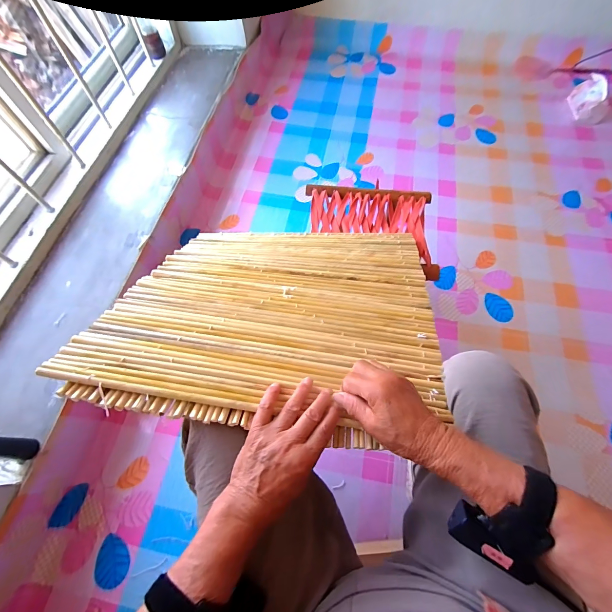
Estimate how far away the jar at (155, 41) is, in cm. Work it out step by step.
Edge pixels: (147, 26), (161, 59)
Real span: about 11.2 cm
Span in the image = sqrt((161 - 147)^2 + (59 - 26)^2) = 36 px
Focal length: about 310 px
Distance = focal length * real span / span in the image = 310 * 11.2 / 36 = 96.4 cm
